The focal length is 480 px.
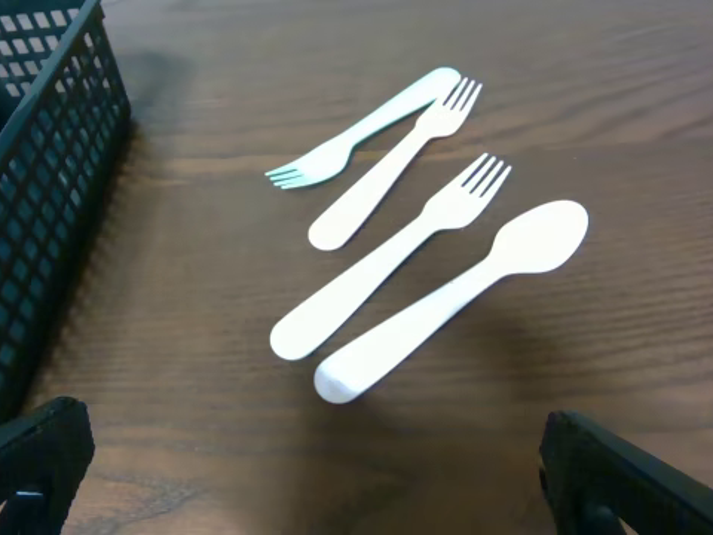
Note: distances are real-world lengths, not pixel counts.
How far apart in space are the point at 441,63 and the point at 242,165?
0.548ft

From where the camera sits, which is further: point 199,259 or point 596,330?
point 199,259

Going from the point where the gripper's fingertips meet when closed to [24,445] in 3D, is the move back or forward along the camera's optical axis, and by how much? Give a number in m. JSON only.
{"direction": "back", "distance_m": 0.022}

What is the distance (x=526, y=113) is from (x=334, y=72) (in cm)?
13.9

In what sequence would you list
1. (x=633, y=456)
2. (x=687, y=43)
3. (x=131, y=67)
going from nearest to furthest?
1. (x=633, y=456)
2. (x=687, y=43)
3. (x=131, y=67)

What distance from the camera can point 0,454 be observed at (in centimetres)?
6.8

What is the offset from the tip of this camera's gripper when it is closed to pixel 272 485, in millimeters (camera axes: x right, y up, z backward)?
(-25, -53, -96)

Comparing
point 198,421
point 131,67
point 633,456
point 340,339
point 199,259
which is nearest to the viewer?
point 633,456

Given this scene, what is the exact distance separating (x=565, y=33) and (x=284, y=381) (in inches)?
12.98

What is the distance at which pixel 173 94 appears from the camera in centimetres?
35.2

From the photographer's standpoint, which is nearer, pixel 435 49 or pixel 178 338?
pixel 178 338

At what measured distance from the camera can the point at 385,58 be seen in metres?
0.364

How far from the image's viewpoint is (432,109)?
32.2cm

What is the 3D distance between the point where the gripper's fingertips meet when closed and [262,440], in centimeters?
11.7

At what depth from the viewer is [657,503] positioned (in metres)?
0.070

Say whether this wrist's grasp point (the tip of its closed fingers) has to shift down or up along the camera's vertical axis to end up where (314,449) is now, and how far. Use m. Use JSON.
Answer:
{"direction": "down", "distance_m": 0.041}

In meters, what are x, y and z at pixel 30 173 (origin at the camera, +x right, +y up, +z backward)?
(-0.155, 0.045, -0.214)

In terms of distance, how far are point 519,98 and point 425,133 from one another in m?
0.071

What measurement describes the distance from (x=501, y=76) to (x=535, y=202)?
120 mm

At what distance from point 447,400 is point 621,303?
0.313 feet

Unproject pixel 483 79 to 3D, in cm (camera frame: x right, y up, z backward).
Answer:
(8.7, 13.0, -34.1)

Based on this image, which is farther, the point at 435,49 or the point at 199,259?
the point at 435,49

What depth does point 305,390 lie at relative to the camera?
21.3cm

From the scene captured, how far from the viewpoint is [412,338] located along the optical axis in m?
0.225

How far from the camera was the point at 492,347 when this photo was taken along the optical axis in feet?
0.730

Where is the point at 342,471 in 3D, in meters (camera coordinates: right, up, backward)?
(-0.006, -0.081, -0.192)

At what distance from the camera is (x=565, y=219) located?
26.3 centimetres
